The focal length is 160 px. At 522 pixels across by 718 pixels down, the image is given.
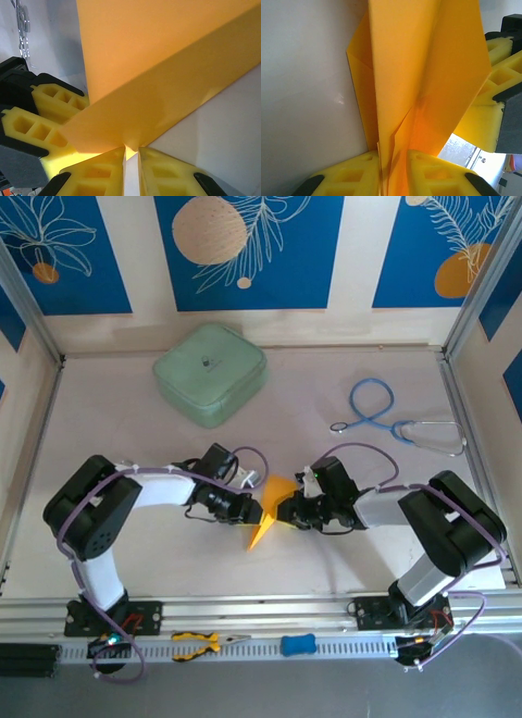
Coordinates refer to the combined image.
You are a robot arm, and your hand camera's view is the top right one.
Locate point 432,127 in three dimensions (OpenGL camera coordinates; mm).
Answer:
(23, -17, -92)

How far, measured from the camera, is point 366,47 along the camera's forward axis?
6.8 cm

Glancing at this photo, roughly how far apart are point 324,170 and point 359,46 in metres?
0.06

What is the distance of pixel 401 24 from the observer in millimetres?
61

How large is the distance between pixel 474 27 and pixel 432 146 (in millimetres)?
65

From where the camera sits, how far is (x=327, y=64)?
62 millimetres

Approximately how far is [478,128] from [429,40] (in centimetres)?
5.1

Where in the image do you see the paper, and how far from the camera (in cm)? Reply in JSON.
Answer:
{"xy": [424, 61], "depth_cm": 8.1}

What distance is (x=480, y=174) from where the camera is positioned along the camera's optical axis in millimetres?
344

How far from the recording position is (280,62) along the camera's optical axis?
51 millimetres

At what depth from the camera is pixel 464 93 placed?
0.07m

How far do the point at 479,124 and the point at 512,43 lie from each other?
5.7 cm

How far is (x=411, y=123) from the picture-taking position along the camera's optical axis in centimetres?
9.3

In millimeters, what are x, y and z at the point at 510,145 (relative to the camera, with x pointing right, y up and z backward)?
(62, -25, -83)

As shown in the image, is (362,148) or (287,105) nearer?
(287,105)

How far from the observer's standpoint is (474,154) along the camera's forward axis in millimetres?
266

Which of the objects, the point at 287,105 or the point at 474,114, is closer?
the point at 287,105

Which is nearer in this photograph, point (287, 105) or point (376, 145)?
point (287, 105)
